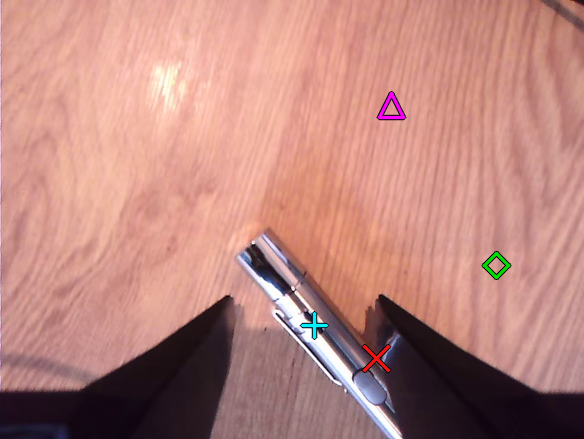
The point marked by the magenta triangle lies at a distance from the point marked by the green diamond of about 3.1 inches.
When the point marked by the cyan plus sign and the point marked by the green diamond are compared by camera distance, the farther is the point marked by the green diamond.
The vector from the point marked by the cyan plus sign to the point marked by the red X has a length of 1.1 inches.
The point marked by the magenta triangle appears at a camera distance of 6.5 inches.
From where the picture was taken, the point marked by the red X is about 6.1 inches away.
